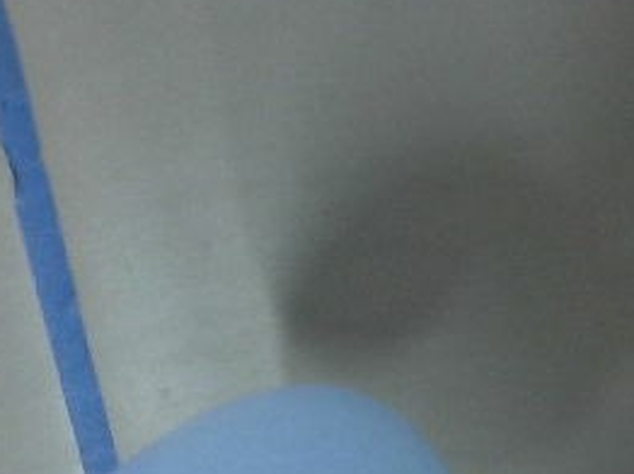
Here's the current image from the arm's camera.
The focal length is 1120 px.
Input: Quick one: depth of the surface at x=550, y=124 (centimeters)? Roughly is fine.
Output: Depth: 28 centimeters.
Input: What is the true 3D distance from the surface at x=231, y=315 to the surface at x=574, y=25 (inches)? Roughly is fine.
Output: About 4 inches.
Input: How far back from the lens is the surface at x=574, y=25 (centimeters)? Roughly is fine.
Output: I'd estimate 28 centimeters.
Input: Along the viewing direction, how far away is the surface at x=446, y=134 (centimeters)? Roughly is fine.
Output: Close to 28 centimeters.
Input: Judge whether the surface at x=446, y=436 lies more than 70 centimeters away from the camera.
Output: Nope.
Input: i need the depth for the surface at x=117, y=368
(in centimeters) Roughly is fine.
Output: Looks like 30 centimeters.
